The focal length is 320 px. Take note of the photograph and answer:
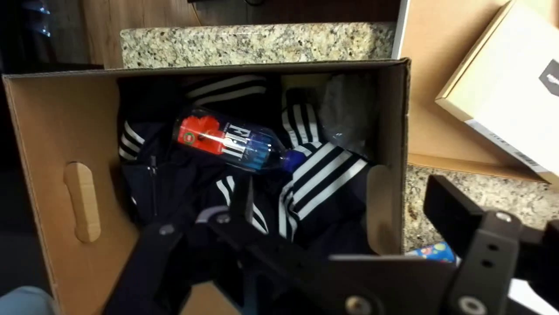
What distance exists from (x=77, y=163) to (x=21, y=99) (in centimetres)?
9.1

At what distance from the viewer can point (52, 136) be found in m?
0.37

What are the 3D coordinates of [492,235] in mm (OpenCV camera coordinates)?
(67, 25, 102)

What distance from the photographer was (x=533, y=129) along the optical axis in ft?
1.42

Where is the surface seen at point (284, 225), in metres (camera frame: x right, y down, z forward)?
(0.005, 0.095, 0.455)

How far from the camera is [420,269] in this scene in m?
0.09

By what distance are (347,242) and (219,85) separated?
0.28 metres

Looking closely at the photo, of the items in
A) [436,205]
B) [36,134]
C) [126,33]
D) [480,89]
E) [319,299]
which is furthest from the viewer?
[126,33]

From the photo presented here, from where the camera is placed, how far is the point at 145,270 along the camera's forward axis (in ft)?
0.29

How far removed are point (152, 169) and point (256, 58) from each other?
0.804 feet

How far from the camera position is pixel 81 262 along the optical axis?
0.41 meters

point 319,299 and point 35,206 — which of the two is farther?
point 35,206

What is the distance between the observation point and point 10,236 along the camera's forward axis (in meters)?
1.79

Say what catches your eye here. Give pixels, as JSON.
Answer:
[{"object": "clear bottle", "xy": [236, 142]}]

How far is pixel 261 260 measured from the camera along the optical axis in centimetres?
8.8

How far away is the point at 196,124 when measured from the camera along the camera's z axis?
0.42 metres

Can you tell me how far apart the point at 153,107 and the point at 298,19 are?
3.399 feet

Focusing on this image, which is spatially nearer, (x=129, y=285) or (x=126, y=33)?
(x=129, y=285)
